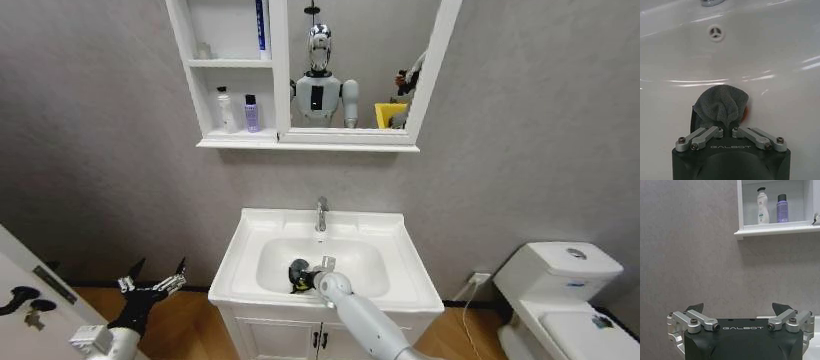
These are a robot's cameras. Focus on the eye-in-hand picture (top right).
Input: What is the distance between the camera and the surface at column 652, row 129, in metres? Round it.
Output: I'd say 0.26 m.
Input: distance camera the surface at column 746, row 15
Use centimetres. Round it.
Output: 22 cm, roughly.
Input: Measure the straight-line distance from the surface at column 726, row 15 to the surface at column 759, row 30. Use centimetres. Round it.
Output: That's roughly 6 cm.
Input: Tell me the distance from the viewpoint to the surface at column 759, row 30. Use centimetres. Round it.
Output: About 23 cm from the camera.
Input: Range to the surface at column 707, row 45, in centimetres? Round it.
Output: I'd say 25 cm.
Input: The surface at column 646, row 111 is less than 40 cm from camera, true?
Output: Yes
